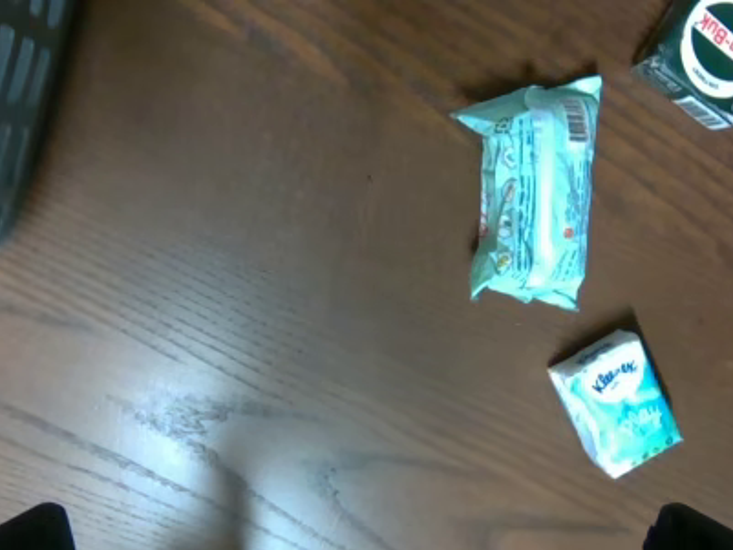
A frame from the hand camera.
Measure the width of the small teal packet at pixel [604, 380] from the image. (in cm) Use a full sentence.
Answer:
To grasp the small teal packet at pixel [604, 380], the gripper must open about 5.3 centimeters.
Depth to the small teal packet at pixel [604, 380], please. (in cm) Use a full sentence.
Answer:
Relative to the camera, the small teal packet at pixel [604, 380] sits at a depth of 34.0 centimeters.
